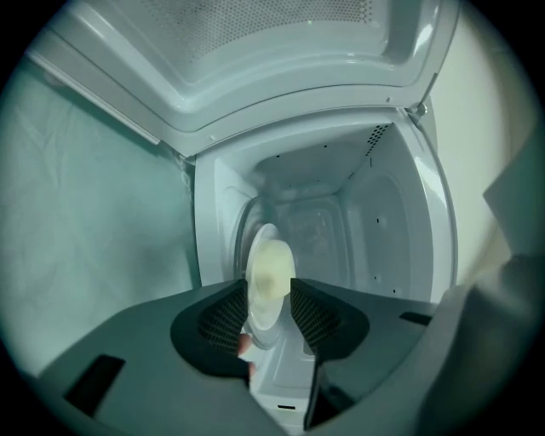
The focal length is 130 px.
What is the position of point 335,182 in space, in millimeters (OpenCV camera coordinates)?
(134, -75, 251)

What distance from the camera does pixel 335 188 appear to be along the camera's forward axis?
0.925ft

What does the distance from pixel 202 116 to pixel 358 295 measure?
0.156 m

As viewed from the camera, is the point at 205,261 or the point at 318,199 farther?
the point at 318,199

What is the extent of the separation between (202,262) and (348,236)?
31.6cm

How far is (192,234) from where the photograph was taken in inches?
5.17

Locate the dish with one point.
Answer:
(271, 262)

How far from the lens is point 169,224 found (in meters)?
0.106

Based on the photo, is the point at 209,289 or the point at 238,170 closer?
the point at 209,289

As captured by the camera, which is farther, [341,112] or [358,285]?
[358,285]

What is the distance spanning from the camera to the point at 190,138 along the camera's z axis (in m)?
0.092

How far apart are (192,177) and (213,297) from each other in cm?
14.0

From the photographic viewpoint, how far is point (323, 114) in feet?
0.283

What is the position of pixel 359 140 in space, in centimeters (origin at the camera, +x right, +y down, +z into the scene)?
(9.0, -8.0, 10.6)

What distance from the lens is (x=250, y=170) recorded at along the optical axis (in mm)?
154

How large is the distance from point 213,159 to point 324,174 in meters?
0.177

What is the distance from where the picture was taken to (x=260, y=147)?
4.50 inches

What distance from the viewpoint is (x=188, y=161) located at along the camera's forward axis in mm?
117
